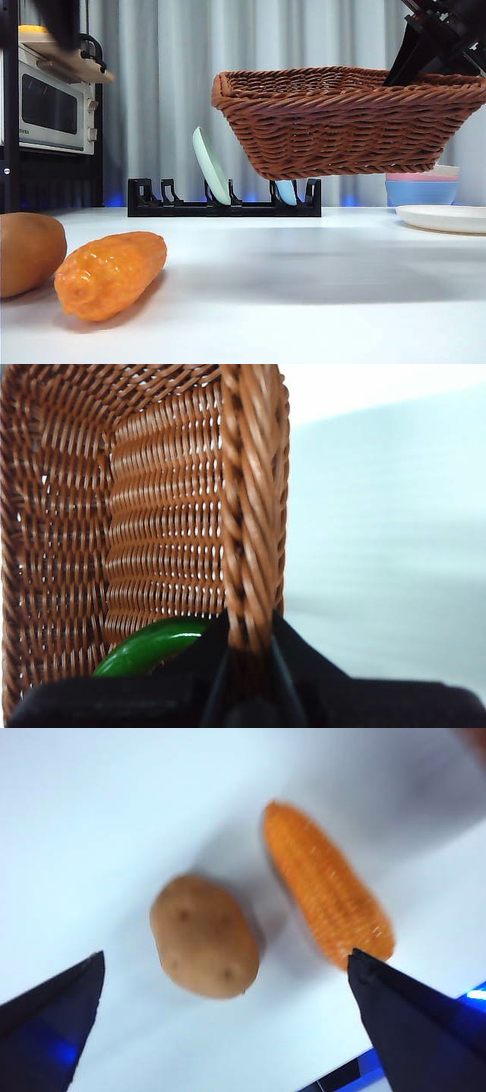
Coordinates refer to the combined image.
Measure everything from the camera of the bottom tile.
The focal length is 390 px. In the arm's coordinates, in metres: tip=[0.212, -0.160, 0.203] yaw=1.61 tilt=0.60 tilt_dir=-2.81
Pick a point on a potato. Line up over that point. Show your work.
Potato: at (202, 935)
Spot straight below the gripper: (271, 966)
Offset right in the image ≈ -0.036 m
Offset up in the image ≈ 0.018 m
Image right, in the arm's axes = (cos(yaw), sin(yaw)) = (cos(1.61), sin(1.61)) = (-0.039, 0.999)
Image up, in the arm's axes = (-sin(yaw), cos(yaw)) = (-0.999, -0.039)
Move = offset right × image right + offset up × image up = -0.036 × (-0.039, 0.999) + 0.018 × (-0.999, -0.039) = (-0.017, -0.037) m
Goal = tip + move = (0.212, -0.160) + (-0.017, -0.037) = (0.195, -0.197) m
Distance to move = √((-0.017)² + (-0.037)²) = 0.041 m
Lined up before the move (within 0.02 m)? 0.041 ≥ 0.02, so no
